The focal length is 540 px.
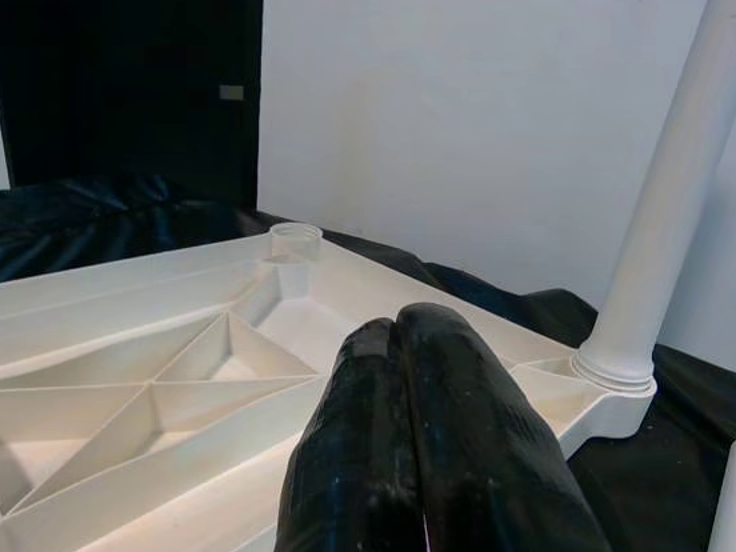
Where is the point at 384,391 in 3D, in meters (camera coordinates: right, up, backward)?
(0.002, -0.015, -0.072)

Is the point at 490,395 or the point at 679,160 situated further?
the point at 679,160

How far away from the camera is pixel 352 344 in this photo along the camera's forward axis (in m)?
0.09

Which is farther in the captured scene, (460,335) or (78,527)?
(78,527)

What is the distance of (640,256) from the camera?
310 mm

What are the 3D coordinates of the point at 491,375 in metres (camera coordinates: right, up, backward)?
(0.016, -0.013, -0.070)

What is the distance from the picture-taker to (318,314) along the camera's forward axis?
1.449 ft

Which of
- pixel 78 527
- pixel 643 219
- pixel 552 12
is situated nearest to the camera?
pixel 78 527

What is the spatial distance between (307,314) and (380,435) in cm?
38.0

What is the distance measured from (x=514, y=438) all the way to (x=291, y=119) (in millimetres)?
792

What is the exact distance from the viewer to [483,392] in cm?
6.6

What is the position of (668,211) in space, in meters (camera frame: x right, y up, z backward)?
(0.163, 0.035, -0.296)

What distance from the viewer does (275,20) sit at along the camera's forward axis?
78.7 cm

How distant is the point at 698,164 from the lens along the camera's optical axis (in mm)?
286

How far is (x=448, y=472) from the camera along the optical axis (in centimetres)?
6.0

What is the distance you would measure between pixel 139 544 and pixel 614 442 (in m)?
0.26

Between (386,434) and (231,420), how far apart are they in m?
0.21

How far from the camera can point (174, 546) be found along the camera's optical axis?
225 mm

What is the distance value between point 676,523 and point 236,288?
313 mm

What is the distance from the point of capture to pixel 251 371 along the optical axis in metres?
0.34

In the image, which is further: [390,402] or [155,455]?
[155,455]

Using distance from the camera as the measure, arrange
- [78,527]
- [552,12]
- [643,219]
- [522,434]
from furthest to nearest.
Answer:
[552,12] > [643,219] > [78,527] > [522,434]

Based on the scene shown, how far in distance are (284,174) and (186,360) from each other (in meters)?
0.54
